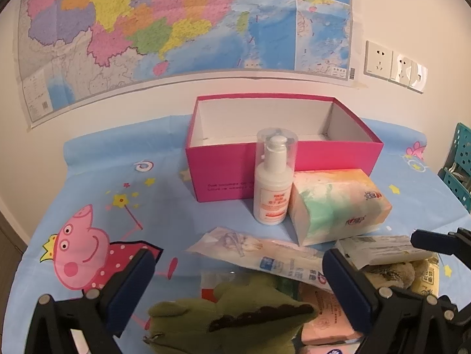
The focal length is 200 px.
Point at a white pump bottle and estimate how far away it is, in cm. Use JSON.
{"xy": [275, 186], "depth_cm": 21.1}
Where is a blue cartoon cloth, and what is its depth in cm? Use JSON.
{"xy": [93, 199], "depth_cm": 28.9}
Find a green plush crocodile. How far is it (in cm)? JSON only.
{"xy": [233, 329], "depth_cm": 11.3}
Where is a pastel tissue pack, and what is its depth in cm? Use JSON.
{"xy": [340, 207], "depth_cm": 19.7}
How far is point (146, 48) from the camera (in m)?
0.289
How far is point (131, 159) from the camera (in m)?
0.386
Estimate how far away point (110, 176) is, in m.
0.339
